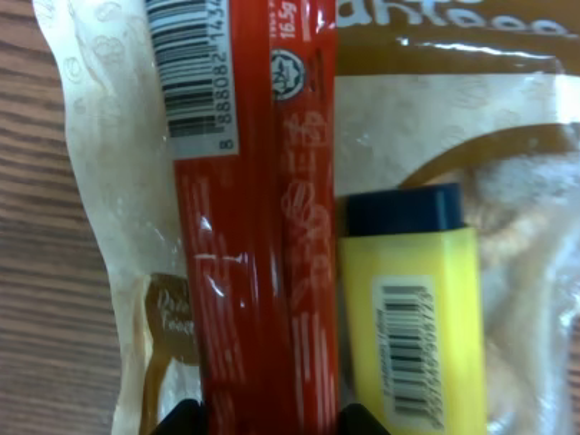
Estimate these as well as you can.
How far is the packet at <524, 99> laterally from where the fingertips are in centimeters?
right 5.6 cm

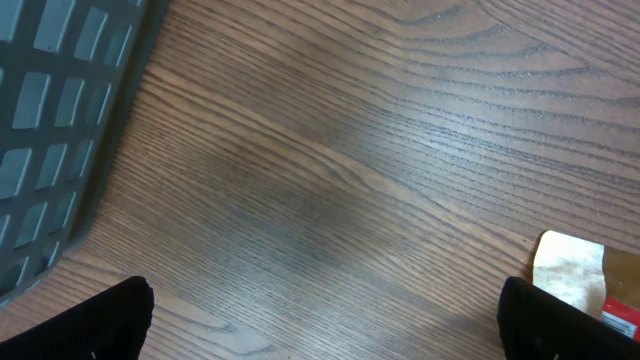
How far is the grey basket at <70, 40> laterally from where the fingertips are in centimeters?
left 11.6 cm

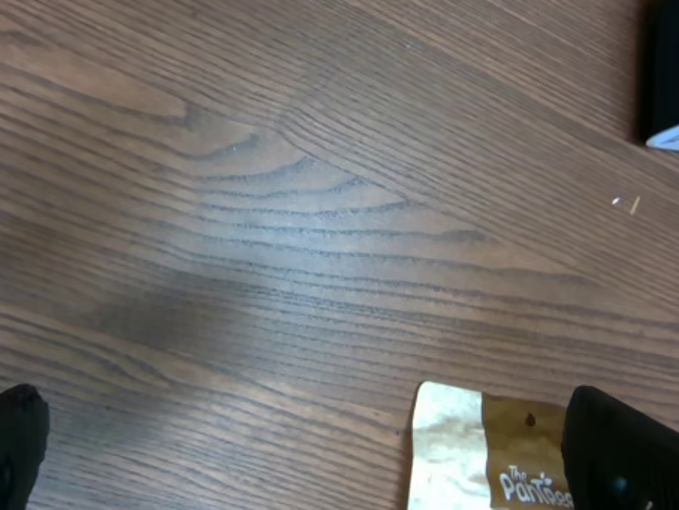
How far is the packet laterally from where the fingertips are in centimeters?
right 10.8 cm

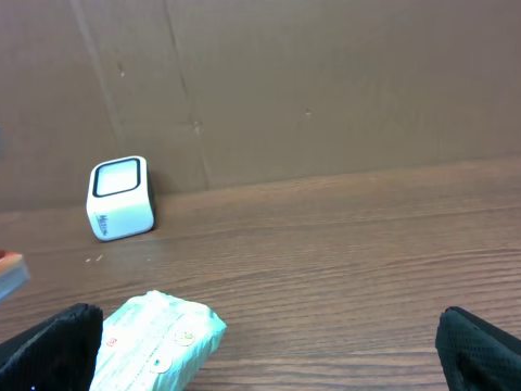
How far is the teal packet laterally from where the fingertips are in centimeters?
left 6.1 cm

